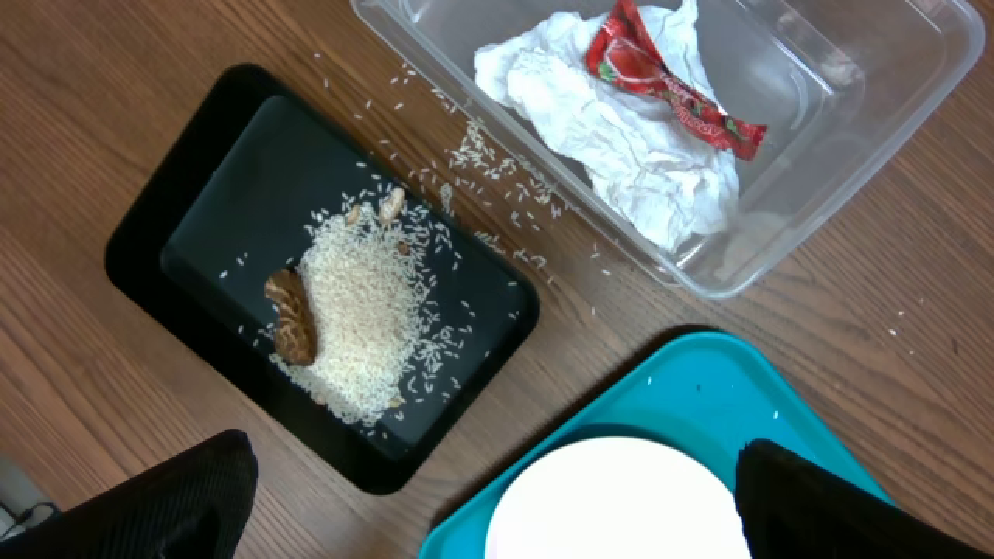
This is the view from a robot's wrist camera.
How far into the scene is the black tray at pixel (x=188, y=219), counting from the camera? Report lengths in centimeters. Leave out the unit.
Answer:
38.3
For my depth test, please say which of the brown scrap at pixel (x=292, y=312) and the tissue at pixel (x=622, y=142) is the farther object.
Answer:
brown scrap
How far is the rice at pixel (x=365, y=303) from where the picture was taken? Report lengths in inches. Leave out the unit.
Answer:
14.7
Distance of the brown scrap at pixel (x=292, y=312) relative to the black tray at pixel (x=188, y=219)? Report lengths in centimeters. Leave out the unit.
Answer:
11.5
